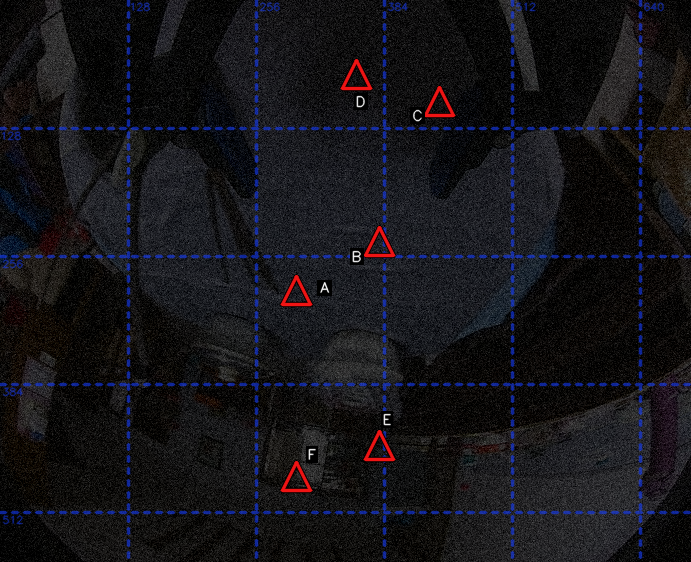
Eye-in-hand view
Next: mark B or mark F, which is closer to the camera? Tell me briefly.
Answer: Mark B is the nearer one.
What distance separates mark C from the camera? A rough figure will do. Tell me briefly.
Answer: Somewhere near 167 millimetres.
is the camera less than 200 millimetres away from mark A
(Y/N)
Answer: N.
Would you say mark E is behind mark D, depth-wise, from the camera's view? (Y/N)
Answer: Y.
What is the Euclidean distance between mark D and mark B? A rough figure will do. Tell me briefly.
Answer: Somewhere around 187 millimetres.
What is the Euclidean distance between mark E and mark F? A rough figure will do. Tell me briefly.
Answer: ~2411 millimetres
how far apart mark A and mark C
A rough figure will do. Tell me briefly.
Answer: 346 millimetres
